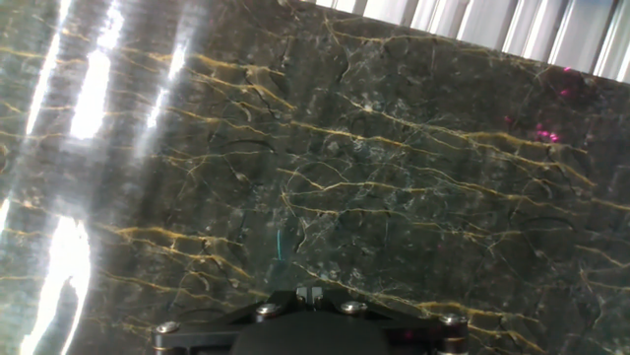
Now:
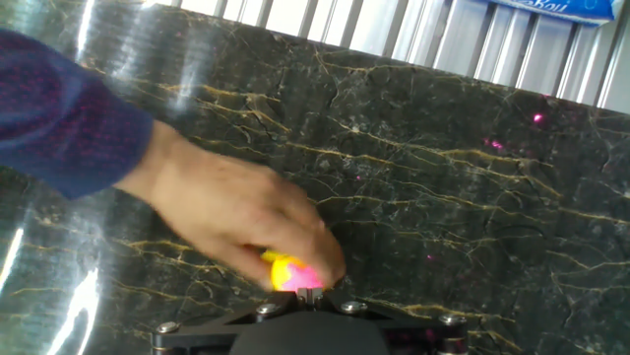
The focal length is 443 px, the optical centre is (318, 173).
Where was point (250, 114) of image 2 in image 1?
[251, 89]
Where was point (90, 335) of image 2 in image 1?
[76, 329]
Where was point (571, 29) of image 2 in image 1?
out of view
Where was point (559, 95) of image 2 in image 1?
[598, 72]
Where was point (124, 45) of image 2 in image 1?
[110, 9]
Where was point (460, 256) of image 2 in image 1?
[480, 250]
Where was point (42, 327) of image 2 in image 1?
[24, 319]
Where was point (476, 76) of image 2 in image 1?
[506, 49]
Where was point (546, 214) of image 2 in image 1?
[578, 205]
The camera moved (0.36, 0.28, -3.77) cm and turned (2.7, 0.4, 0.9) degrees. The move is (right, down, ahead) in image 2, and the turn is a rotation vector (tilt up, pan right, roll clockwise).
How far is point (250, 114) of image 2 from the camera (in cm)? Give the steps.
Match in image 1: (251, 89)
Lens distortion: small
With the camera's turn undone = (251, 89) rotated by (-2.7, -0.4, -0.9) degrees = (247, 111)
Disparity in x = 247 − 250 = -3 px, too small to triangulate
Depth by eye ≈ 38.3 cm
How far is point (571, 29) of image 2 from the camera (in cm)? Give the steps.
Match in image 1: out of view, so can't triangulate
Depth by eye ≈ 38.7 cm
